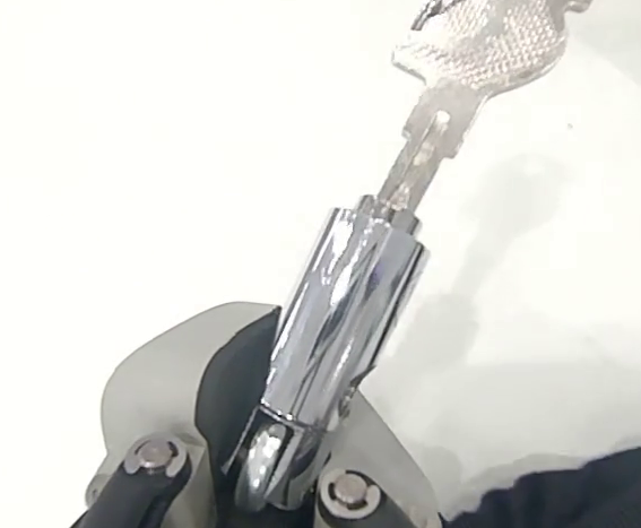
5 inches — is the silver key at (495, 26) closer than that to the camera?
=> yep
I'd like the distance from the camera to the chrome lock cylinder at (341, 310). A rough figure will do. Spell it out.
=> three inches
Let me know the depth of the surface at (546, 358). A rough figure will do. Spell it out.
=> six inches
